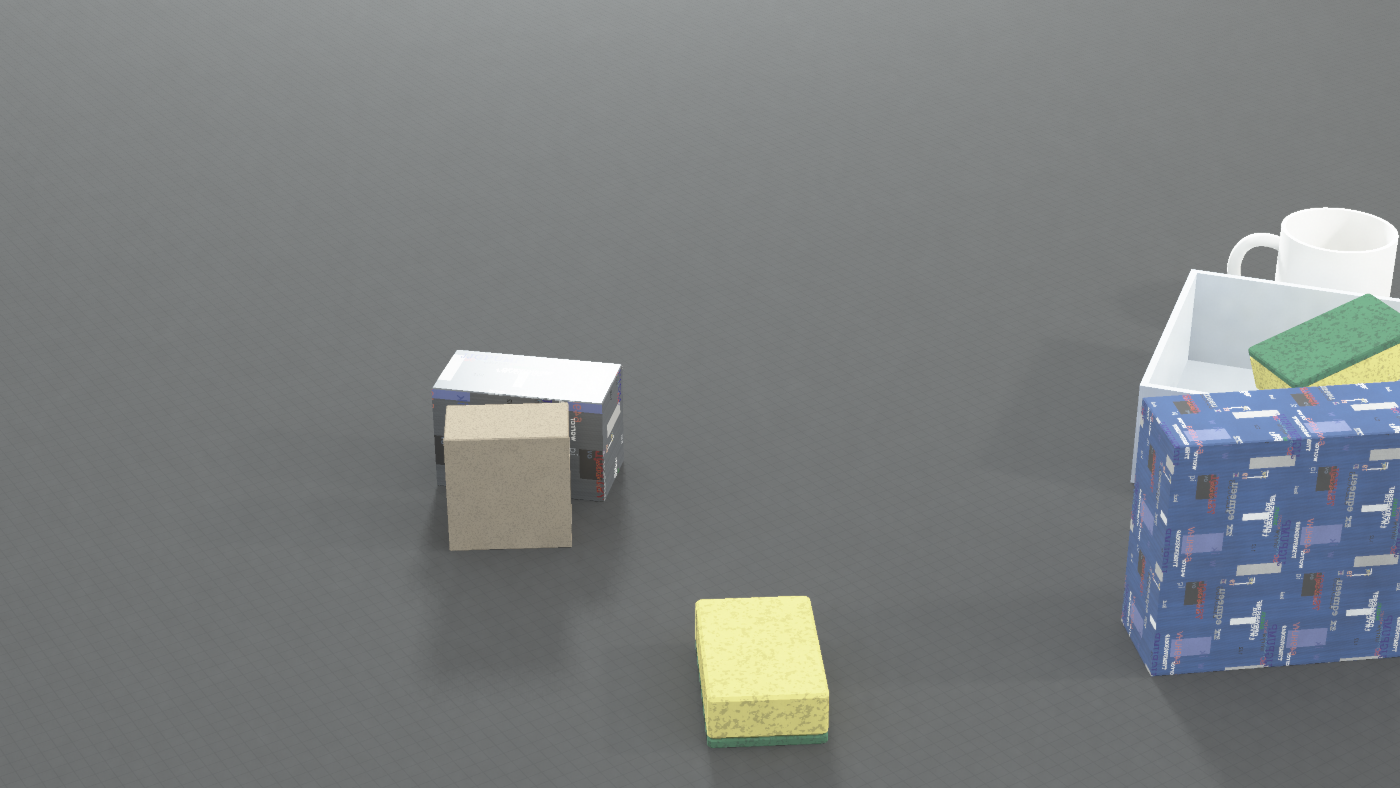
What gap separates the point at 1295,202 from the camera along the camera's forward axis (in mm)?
2069

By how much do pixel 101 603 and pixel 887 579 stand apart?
0.497 metres

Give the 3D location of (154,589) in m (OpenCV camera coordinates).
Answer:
(-0.347, 0.124, 1.512)

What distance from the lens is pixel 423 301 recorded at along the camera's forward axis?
1.892m

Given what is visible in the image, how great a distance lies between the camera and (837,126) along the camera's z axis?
7.322 feet

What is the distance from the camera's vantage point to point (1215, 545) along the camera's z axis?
1.387 metres

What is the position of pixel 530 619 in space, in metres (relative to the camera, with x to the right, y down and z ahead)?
(-0.105, 0.140, 1.481)

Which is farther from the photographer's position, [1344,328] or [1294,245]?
[1294,245]

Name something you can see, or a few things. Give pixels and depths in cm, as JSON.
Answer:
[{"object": "sponge", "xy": [761, 672], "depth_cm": 136.8}]

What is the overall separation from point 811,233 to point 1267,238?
15.46 inches

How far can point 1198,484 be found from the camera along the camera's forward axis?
1365 mm

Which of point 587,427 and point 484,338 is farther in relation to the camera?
point 484,338

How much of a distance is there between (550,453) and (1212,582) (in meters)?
0.422

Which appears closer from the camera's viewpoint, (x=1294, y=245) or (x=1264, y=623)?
(x=1264, y=623)

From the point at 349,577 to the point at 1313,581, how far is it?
1.966 ft

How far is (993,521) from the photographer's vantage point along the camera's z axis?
1.587 metres

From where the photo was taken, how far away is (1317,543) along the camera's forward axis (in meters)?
1.396

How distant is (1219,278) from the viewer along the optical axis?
175.5cm
